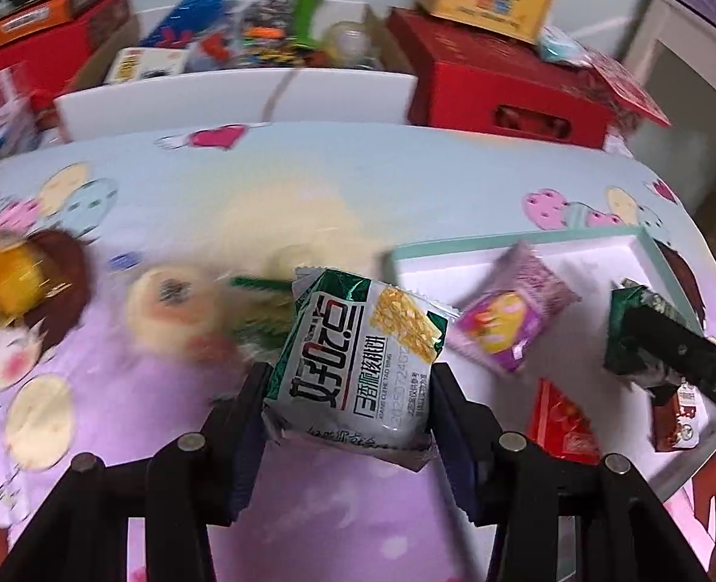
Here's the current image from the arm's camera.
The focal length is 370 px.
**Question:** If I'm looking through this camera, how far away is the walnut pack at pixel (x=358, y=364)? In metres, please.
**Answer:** About 0.116 metres

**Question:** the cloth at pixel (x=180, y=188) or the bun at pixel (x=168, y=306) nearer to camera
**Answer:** The bun

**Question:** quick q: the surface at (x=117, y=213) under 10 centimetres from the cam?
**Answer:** No

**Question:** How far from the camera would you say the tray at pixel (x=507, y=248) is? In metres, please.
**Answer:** About 0.273 metres

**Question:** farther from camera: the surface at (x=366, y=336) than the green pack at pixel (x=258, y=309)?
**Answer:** No

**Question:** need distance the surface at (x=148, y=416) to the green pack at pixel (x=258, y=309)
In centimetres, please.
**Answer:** About 9.4 centimetres

